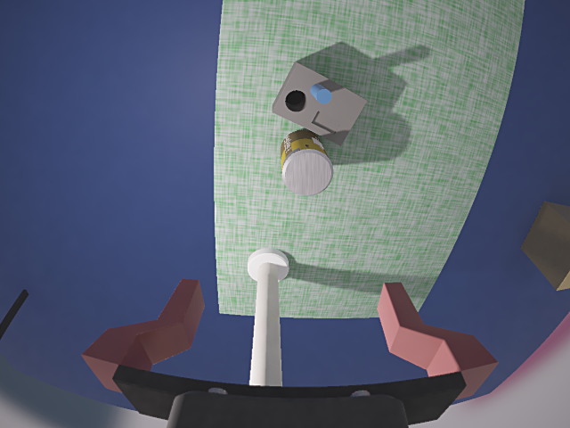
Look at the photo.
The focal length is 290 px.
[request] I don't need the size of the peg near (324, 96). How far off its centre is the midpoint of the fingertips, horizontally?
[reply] roughly 65 mm
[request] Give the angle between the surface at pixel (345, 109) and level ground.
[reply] roughly 0 degrees
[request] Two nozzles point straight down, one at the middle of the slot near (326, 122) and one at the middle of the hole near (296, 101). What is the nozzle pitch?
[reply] roughly 56 mm
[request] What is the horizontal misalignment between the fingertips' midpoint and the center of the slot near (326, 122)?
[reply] roughly 74 mm
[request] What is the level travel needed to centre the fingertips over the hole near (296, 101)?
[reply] roughly 31 mm
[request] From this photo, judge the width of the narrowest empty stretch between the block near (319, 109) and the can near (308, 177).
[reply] roughly 12 mm
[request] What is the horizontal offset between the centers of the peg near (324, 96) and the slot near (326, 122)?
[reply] roughly 52 mm
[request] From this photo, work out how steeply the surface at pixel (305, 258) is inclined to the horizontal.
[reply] roughly 0 degrees
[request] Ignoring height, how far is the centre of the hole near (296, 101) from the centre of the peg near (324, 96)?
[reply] roughly 34 mm
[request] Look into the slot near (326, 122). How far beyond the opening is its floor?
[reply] roughly 4 mm
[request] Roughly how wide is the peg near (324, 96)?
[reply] roughly 19 mm
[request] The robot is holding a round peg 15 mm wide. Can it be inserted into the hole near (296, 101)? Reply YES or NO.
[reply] YES
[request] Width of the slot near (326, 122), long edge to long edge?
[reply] roughly 21 mm
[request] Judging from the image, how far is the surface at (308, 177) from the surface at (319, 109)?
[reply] roughly 103 mm
